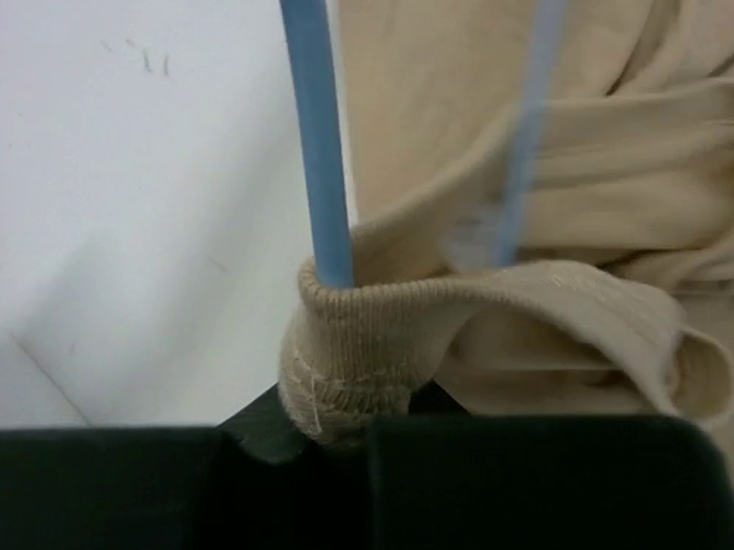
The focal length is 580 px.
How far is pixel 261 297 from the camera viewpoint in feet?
1.21

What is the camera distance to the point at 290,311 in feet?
1.18

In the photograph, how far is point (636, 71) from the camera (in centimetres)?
22.7

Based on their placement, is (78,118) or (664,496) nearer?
(664,496)

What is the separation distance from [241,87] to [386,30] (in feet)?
0.39

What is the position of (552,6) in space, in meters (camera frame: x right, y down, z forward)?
(0.081, -0.118, 0.244)

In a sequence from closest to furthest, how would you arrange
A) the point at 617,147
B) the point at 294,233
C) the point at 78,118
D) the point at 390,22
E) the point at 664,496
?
the point at 664,496 < the point at 617,147 < the point at 390,22 < the point at 294,233 < the point at 78,118

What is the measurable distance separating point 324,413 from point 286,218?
284 mm

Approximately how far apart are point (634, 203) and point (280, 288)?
0.710 feet

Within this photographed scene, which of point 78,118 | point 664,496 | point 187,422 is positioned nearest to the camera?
point 664,496

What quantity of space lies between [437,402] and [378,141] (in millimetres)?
212

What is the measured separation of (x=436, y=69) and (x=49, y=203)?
319mm

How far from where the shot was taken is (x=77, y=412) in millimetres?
429

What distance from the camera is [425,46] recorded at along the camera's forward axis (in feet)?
0.91

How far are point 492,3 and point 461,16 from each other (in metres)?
0.02

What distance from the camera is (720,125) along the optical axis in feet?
0.72

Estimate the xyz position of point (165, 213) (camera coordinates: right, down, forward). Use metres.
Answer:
(-0.136, -0.042, 0.395)

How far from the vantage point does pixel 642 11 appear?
0.22m

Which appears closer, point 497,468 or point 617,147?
point 497,468

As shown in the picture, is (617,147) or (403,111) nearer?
(617,147)

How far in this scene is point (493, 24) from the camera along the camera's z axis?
10.19 inches

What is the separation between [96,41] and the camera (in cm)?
41.4

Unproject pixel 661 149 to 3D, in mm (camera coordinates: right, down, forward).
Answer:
(115, -49, 218)
